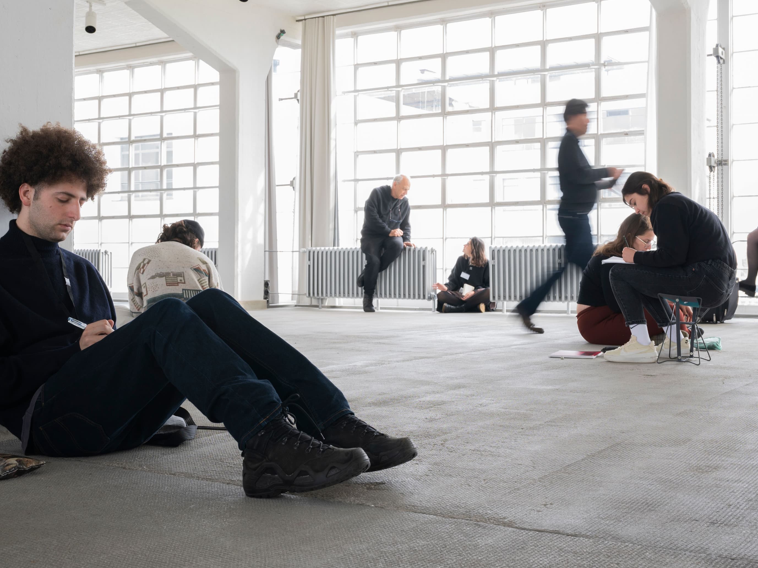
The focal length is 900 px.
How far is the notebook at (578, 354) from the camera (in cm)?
514.8
